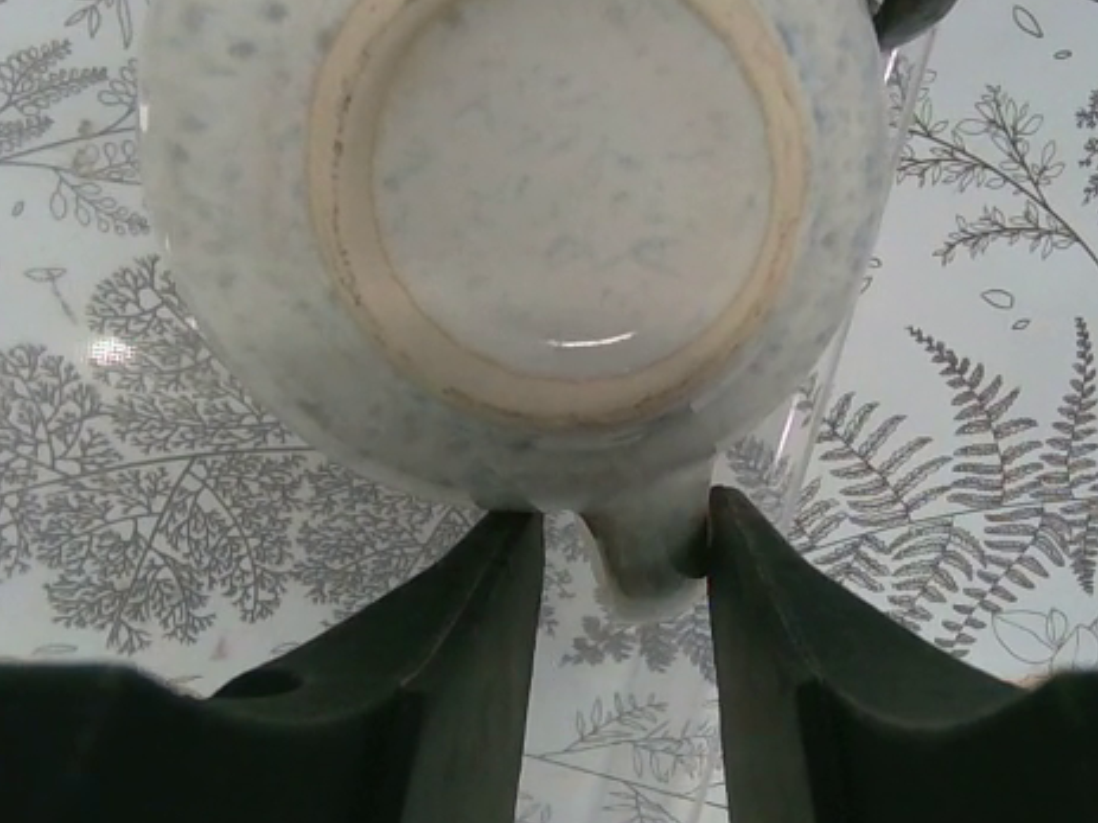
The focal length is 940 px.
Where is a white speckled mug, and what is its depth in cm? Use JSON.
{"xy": [513, 115], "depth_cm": 9.4}
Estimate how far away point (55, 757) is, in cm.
3.2
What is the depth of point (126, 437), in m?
0.181
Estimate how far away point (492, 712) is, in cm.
9.5
